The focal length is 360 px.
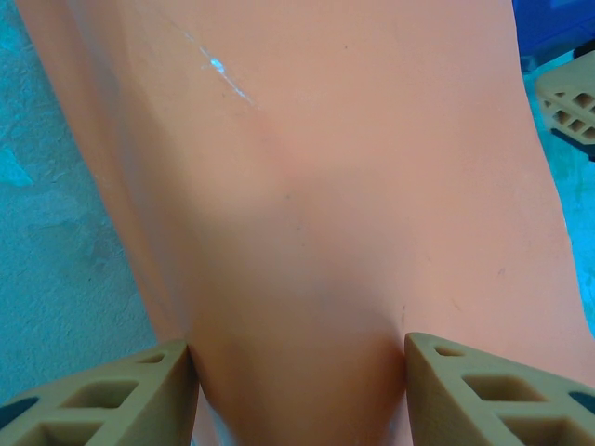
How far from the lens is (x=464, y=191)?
5.48 inches

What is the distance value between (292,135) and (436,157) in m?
0.065

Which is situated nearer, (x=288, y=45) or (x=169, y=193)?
(x=169, y=193)

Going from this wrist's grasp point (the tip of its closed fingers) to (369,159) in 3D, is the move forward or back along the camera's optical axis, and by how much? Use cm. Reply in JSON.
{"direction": "forward", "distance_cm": 1.8}

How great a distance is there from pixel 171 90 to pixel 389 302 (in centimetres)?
7.6

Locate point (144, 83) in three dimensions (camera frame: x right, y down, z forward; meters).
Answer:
(-0.033, -0.030, 0.078)

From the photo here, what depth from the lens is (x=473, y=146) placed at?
0.146 metres

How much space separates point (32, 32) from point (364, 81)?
0.100 meters

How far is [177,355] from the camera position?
0.268ft

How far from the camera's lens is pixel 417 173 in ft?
0.413

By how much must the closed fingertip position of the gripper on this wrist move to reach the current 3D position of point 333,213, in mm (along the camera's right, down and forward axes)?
(10, -36, 3)

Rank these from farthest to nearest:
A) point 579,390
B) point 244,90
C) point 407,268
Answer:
1. point 407,268
2. point 244,90
3. point 579,390

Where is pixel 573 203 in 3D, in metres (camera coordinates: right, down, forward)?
(0.280, -0.017, 0.359)

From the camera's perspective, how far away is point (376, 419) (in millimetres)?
90

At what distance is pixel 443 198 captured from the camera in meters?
0.133

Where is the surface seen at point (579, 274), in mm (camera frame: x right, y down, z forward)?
(280, 53, 351)

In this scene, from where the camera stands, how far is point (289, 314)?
8.3cm

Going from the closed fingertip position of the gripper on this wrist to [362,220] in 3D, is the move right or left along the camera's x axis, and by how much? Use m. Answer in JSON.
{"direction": "right", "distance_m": 0.019}

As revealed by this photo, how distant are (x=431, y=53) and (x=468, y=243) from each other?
0.073 m

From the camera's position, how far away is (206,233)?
0.080 m

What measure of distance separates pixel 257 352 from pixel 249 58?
72 mm

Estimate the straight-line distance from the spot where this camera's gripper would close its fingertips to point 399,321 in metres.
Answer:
0.030

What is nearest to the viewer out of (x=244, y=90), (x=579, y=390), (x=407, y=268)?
(x=579, y=390)

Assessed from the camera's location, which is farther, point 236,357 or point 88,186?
point 88,186

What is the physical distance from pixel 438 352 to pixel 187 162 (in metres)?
0.070

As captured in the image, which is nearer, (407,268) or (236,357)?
(236,357)

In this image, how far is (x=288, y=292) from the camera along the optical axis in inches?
3.29
